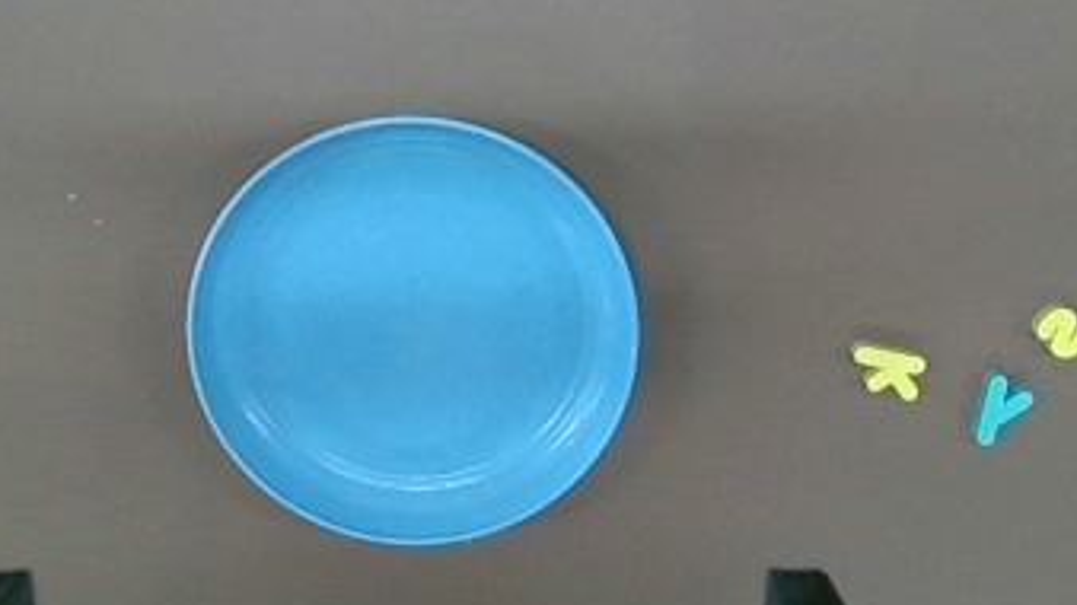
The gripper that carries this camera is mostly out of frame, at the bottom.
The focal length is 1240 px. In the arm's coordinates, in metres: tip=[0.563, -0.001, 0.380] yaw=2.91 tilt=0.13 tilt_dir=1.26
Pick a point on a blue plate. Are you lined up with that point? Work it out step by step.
Blue plate: at (412, 329)
Going straight down, the gripper lands at: (467, 79)
Gap right in the picture ≈ -0.027 m
Gap up in the picture ≈ -0.113 m
Picture right, in the arm's axes = (cos(yaw), sin(yaw)) = (cos(2.91), sin(2.91)) = (-0.973, 0.230)
Picture up, in the arm's axes = (-sin(yaw), cos(yaw)) = (-0.230, -0.973)
Move = gap right * picture right + gap up * picture up = -0.027 * (-0.973, 0.230) + (-0.113) * (-0.230, -0.973) = (0.052, 0.104) m
New position = tip + move = (0.563, -0.001) + (0.052, 0.104) = (0.615, 0.103) m
Distance to move = sqrt(0.052^2 + 0.104^2) = 0.116 m
Lined up (within 0.02 m)? 0.116 >= 0.02, so no
